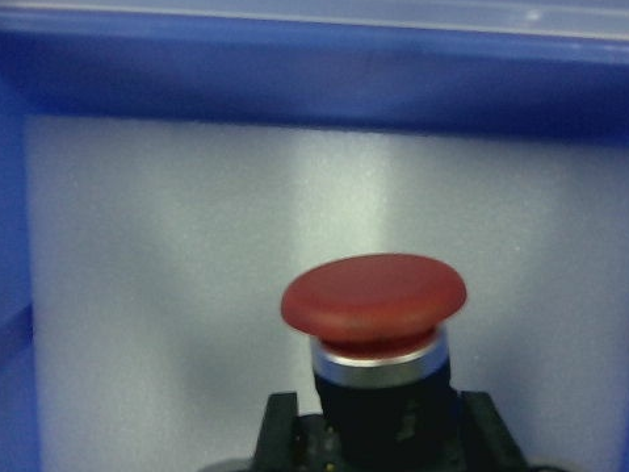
Question: Find out if the spot at pixel (489, 309) is farther than 15 inches from the camera
Write 1 for yes and 0 for no.
Answer: 0

Question: Could you estimate how far the spot at pixel (322, 353) is from the camera?
Answer: ~5 inches

Question: How far is the spot at pixel (51, 237) from the spot at pixel (531, 101)?
Answer: ~5 inches

Question: The spot at pixel (402, 130) is how far from the spot at pixel (489, 309)?
Answer: ~2 inches

Question: what depth is the spot at pixel (395, 233) at
Answer: ~7 inches

Question: For this image, determine the depth of the spot at pixel (402, 130).
Answer: ~7 inches

